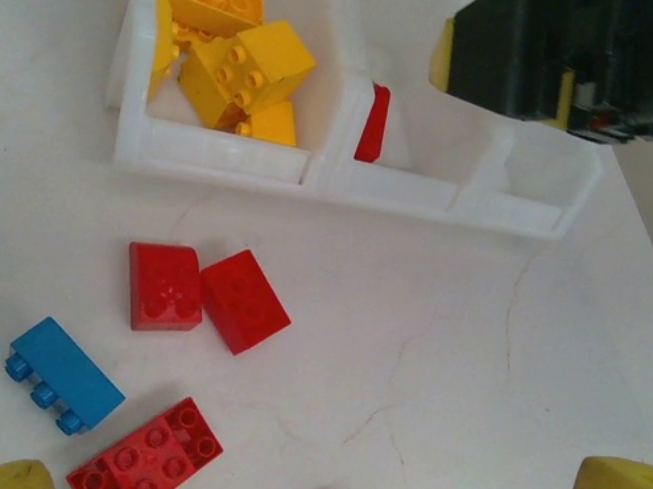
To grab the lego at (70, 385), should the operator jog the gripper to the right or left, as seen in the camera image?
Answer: Left
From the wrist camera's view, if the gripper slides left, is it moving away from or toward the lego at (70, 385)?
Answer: Toward
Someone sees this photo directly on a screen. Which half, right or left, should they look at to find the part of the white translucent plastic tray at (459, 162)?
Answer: Right
